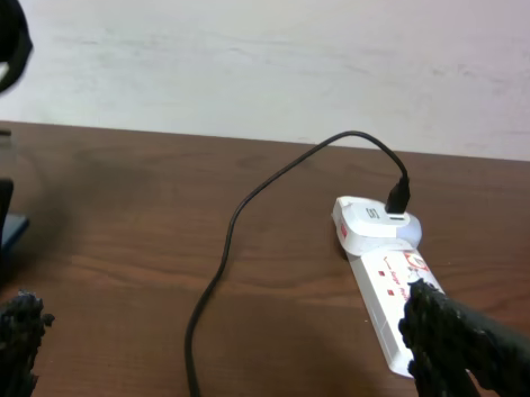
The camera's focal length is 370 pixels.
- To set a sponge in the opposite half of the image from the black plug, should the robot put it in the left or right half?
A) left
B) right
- A)
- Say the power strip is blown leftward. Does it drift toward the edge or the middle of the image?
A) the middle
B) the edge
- A)
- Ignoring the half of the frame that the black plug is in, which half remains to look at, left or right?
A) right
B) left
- B)
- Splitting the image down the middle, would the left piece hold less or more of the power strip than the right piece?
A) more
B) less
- B)
